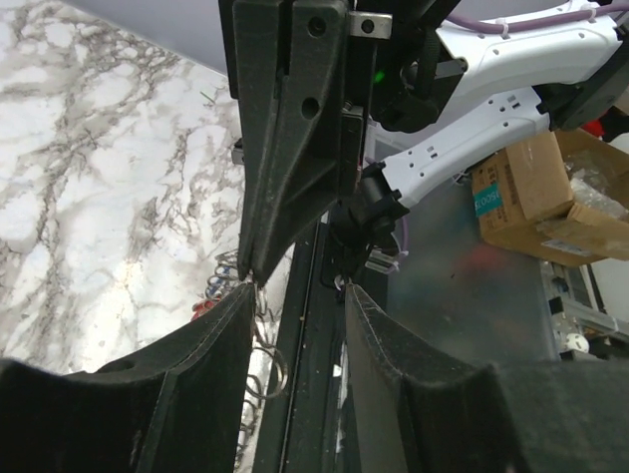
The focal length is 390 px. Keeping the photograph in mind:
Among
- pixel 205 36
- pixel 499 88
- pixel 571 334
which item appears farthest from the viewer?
pixel 571 334

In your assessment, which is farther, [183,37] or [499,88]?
[183,37]

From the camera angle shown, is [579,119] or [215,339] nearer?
[215,339]

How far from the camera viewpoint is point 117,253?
47.5 centimetres

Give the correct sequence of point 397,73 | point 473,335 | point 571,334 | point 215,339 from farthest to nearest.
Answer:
1. point 571,334
2. point 473,335
3. point 397,73
4. point 215,339

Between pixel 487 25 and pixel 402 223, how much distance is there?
0.414 metres

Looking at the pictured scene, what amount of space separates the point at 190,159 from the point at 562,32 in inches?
18.86

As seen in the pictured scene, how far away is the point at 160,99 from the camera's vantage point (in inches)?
24.44

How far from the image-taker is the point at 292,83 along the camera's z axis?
172 mm

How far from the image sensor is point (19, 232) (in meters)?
0.441

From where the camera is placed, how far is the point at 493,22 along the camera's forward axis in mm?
340

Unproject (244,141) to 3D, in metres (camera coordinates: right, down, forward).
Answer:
(-0.032, -0.043, 0.179)

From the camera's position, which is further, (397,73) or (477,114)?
(477,114)

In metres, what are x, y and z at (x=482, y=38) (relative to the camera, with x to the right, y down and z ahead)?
(0.144, -0.168, 0.331)

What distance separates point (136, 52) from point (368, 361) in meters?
0.726

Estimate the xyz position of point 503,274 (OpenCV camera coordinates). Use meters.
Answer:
(0.373, 0.076, 0.763)

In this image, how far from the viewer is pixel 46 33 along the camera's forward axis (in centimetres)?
59.0

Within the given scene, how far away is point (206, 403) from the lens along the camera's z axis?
78 mm

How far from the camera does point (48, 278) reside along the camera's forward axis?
0.431 meters

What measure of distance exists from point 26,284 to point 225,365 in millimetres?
436

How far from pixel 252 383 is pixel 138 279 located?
0.187 metres

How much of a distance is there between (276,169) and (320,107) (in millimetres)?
33

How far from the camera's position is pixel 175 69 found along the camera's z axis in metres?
0.666
